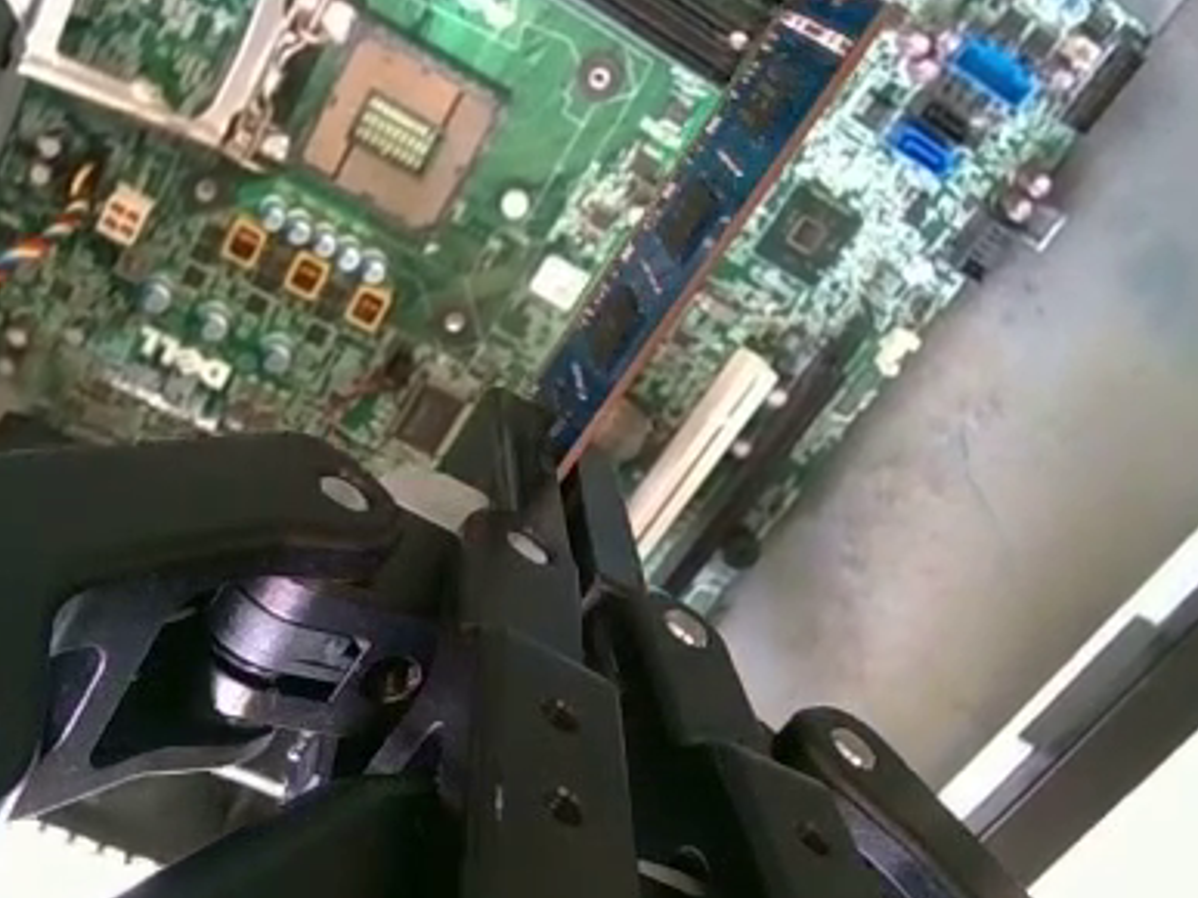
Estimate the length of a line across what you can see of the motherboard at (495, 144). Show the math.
Physical size ~ 25.9 cm
Edge pixels: (14, 51), (1013, 245)
Size in pixels = sqrt((1013 - 14)**2 + (245 - 51)**2) = 1018 px
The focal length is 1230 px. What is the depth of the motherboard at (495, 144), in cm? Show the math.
Distance from the camera = focal length * physical size / size in pixels = 1230 * 25.9 / 1018 = 31.3 cm
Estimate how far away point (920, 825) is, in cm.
11.0
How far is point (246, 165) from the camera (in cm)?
31.3
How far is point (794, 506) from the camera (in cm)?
37.9
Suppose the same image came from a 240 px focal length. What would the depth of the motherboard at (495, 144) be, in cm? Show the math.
Distance from the camera = focal length * physical size / size in pixels = 240 * 25.9 / 1018 = 6.1 cm
